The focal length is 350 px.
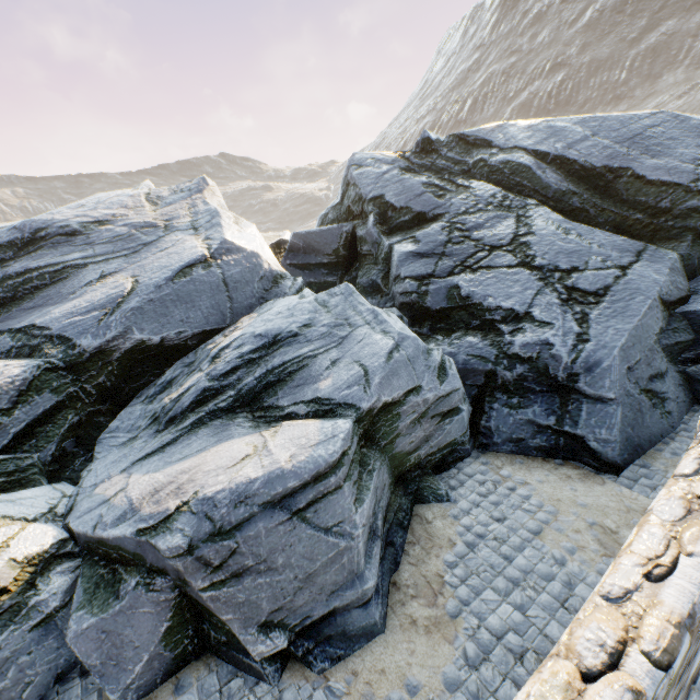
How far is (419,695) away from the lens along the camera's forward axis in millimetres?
3984

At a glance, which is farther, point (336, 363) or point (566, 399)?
point (566, 399)

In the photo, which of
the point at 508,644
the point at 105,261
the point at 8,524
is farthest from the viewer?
the point at 105,261

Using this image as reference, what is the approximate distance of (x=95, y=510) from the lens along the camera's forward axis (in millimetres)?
5137

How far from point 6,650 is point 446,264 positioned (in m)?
10.1

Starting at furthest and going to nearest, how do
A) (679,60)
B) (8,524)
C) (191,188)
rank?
(679,60) → (191,188) → (8,524)

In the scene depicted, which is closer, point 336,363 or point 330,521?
point 330,521

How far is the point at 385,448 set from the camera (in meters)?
5.84

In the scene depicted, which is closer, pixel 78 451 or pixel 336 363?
pixel 336 363

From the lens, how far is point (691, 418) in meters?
7.66

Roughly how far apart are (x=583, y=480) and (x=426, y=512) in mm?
3006

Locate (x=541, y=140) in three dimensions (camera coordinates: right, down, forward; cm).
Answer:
(593, -647, 1081)

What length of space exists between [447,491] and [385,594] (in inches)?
87.8

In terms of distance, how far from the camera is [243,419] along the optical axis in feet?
19.9

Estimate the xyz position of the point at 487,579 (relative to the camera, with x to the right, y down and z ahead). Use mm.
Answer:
(1990, 3322, 5074)

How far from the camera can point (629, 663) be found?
5.64 feet

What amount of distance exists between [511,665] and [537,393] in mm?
4601

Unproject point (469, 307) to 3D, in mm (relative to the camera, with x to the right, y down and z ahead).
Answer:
(2820, -992, 8242)

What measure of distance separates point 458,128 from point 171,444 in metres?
87.3

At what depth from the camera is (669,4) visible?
55.5 m

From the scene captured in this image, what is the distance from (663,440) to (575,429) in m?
2.12

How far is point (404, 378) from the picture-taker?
5953mm

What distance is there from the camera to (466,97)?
2963 inches
